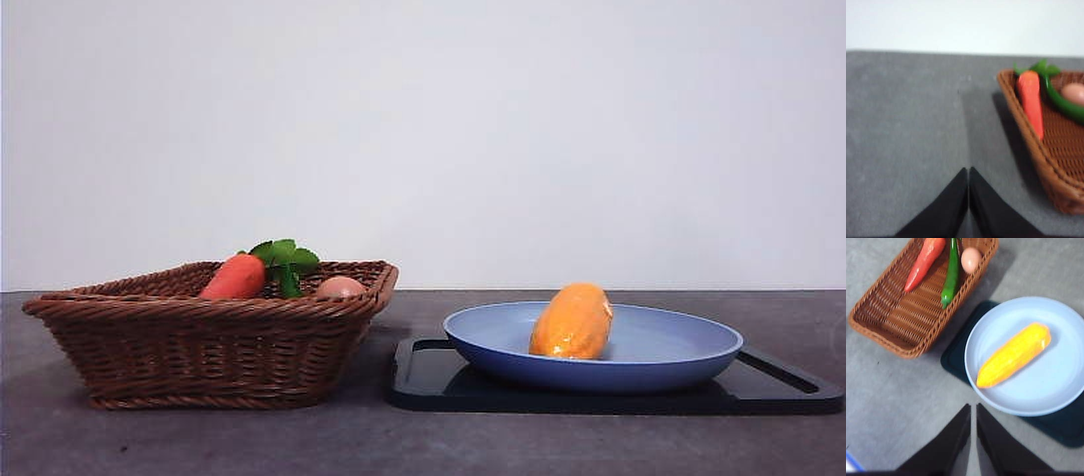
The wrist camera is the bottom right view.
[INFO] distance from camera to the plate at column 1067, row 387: 33 cm
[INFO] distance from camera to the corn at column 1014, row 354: 33 cm
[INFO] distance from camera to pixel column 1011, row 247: 49 cm
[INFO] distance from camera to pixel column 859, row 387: 44 cm
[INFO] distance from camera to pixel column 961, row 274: 46 cm
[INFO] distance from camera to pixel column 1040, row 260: 46 cm
